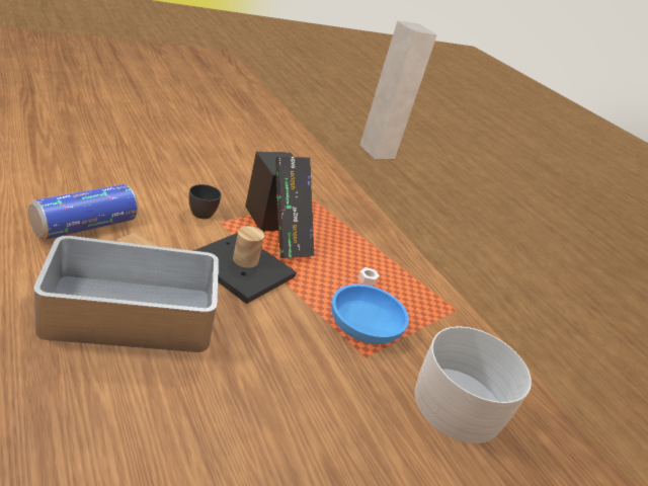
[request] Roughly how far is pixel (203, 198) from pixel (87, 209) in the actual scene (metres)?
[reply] 0.19
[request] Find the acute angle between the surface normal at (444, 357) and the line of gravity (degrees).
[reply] 86
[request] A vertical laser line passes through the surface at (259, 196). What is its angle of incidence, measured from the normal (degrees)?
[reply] 90
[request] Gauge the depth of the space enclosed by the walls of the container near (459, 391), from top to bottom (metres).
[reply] 0.07
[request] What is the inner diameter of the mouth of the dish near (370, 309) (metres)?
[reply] 0.10
